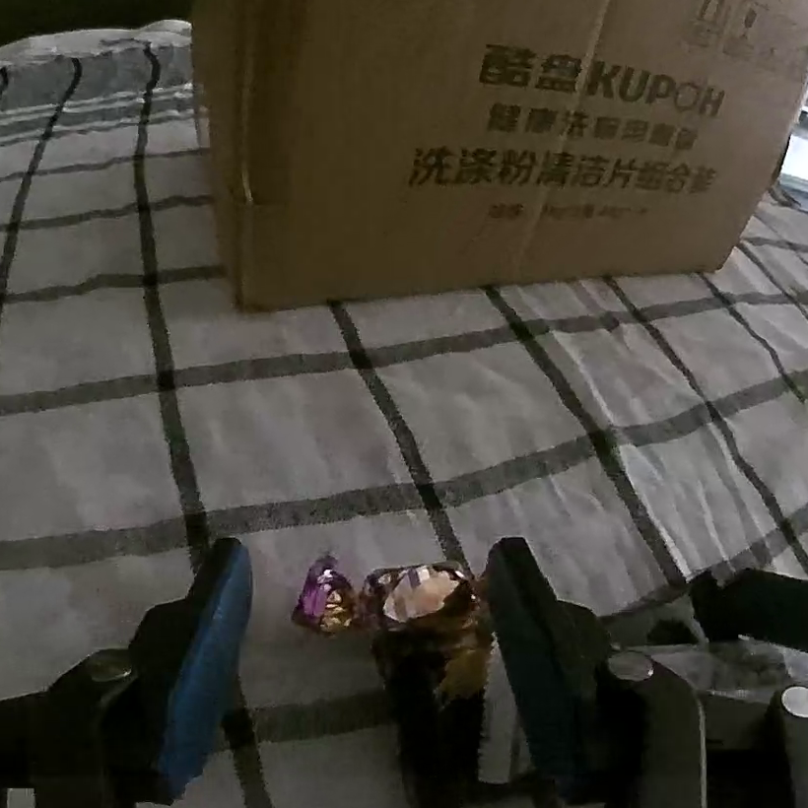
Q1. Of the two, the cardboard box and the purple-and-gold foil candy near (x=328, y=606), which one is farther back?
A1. The cardboard box.

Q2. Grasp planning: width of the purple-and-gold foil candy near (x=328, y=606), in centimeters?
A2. 1.3cm.

